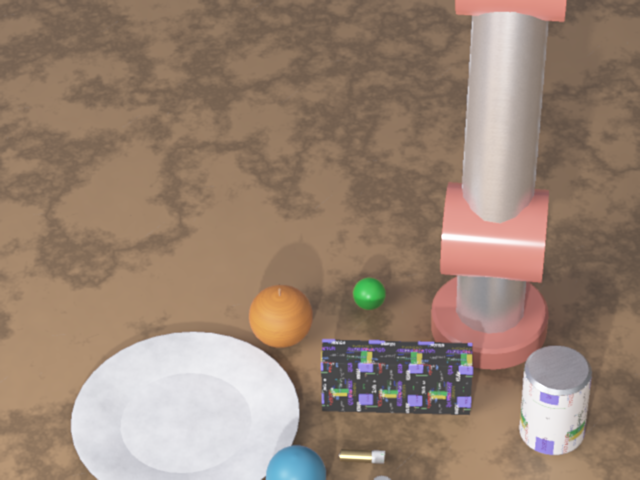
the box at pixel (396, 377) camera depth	2.1 m.
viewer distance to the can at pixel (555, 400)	2.0 m.
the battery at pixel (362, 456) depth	2.1 m.
